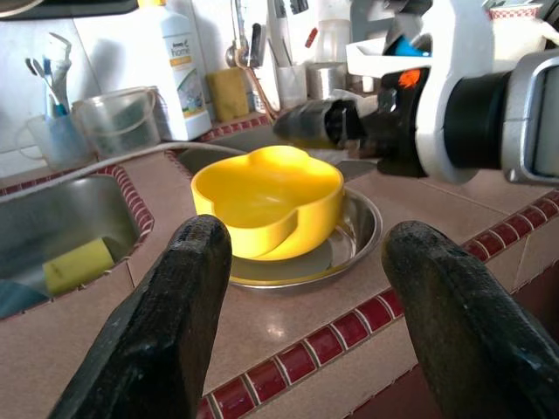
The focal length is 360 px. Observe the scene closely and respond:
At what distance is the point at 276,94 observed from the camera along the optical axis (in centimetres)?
68.2

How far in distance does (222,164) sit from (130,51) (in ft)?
1.424

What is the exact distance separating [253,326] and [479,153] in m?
0.160

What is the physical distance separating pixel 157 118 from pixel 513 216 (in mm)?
520

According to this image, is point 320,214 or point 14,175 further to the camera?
point 14,175

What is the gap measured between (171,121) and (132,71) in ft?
0.401

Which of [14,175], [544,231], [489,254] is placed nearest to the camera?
[489,254]

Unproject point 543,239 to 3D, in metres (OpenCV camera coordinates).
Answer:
(0.226, 0.027, 0.300)

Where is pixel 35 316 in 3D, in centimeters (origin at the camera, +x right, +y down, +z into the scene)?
(-18.0, 8.0, 25.8)

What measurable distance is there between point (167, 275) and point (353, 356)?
0.582ft

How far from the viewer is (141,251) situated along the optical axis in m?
0.315

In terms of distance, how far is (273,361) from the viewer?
199 mm

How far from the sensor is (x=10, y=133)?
0.550 m

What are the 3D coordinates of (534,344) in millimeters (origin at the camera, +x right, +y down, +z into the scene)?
(41, 22, 57)

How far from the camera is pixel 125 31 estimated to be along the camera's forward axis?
0.578m

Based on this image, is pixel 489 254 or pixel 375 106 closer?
pixel 375 106

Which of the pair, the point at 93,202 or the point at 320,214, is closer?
the point at 320,214

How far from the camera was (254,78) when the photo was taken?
0.660 m

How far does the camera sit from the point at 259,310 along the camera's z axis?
23.5 centimetres

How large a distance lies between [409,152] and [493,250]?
0.161 m

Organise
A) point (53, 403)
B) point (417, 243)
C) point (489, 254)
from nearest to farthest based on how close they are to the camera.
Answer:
point (417, 243), point (53, 403), point (489, 254)

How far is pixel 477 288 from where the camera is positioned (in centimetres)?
6.8

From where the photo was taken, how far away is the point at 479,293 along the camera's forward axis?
0.218 feet
